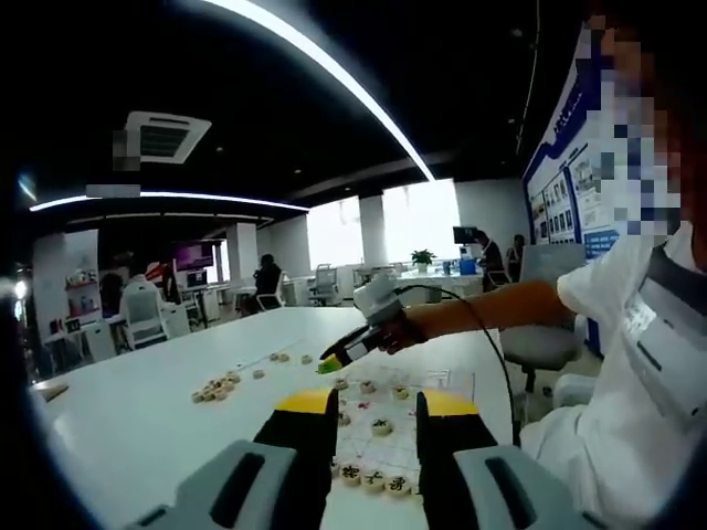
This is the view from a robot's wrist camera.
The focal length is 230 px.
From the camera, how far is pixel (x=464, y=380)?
~37.7 cm
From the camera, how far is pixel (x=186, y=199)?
~356.1 cm
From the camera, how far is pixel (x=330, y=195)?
~558.9 cm
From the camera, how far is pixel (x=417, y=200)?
~487.8 cm
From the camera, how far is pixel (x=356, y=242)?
~561.8 cm
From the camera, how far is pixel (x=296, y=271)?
~621.4 cm
